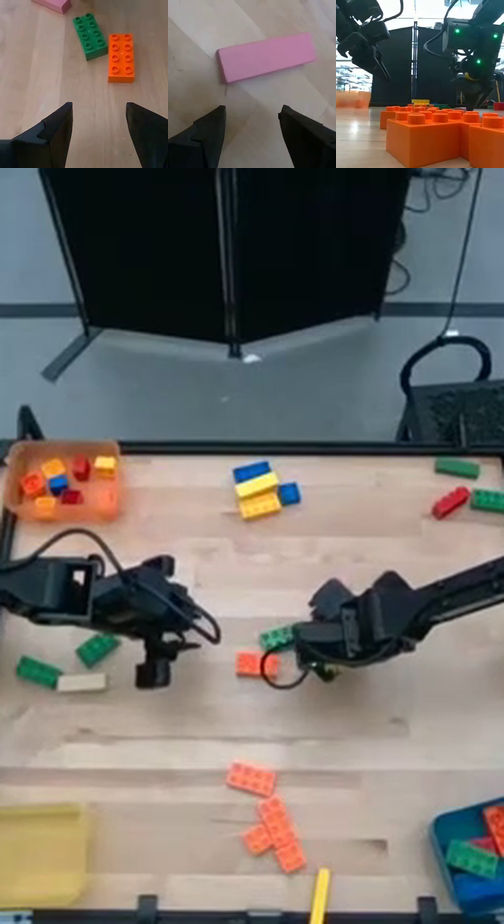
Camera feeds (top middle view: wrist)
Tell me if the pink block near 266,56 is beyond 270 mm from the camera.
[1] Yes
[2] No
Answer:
[2]
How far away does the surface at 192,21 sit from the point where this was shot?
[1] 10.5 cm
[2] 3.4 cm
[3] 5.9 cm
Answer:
[1]
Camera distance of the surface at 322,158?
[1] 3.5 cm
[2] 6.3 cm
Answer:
[2]
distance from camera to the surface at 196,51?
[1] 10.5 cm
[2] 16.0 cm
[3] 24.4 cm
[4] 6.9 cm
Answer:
[1]
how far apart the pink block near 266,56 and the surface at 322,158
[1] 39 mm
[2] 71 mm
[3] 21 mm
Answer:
[2]
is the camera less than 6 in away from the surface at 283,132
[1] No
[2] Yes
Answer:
[2]
